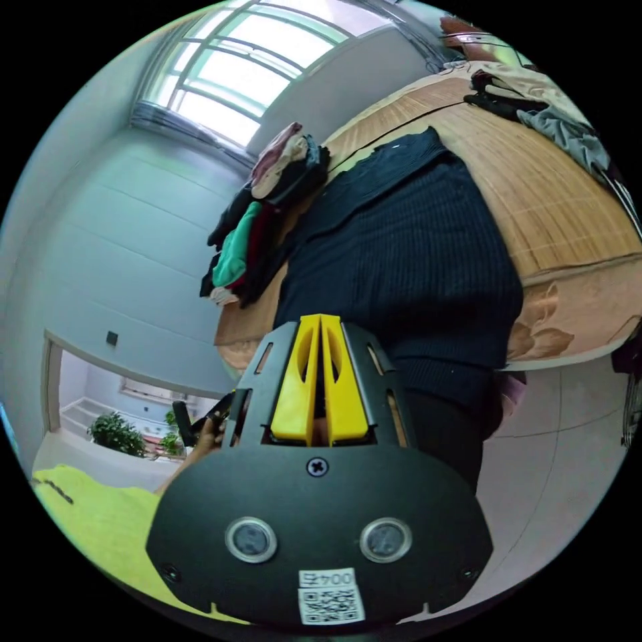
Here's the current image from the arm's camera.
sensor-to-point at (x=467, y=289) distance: 6 inches
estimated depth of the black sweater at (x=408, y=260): 9 inches
